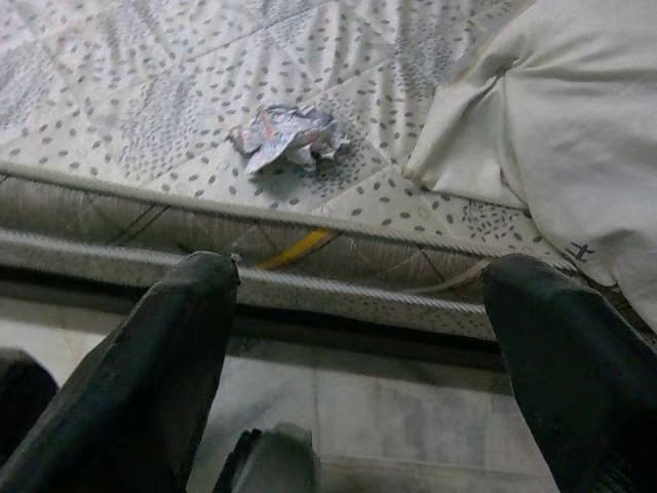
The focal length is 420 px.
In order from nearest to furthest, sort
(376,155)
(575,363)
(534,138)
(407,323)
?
(575,363), (534,138), (376,155), (407,323)

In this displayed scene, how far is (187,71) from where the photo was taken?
0.399m

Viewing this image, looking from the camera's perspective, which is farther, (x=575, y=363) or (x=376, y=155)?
(x=376, y=155)

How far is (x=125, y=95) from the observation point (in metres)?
0.385

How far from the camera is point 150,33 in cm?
41.5

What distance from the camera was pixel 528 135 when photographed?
318 mm

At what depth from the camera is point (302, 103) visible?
39.2cm

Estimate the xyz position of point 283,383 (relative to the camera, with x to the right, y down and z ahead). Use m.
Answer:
(-0.073, 0.228, 0.683)

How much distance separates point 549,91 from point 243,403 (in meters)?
0.599

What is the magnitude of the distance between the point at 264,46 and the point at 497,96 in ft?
0.753

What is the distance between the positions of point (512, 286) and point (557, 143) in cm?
26.7

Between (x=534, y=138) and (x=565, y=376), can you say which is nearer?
(x=565, y=376)

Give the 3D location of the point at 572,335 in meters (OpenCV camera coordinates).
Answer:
(0.040, 0.015, 0.069)

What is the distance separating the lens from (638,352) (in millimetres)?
62

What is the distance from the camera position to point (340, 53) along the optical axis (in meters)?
0.417

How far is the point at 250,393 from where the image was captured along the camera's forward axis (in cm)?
67.7

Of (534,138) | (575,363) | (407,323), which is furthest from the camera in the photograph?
(407,323)

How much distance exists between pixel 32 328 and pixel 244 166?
1.862ft

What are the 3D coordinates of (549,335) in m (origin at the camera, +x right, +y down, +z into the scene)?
(0.040, 0.016, 0.075)

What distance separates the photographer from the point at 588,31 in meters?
0.286

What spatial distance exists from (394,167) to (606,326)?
1.034 feet

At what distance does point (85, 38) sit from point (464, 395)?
70.4cm

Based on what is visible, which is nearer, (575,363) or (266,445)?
(575,363)
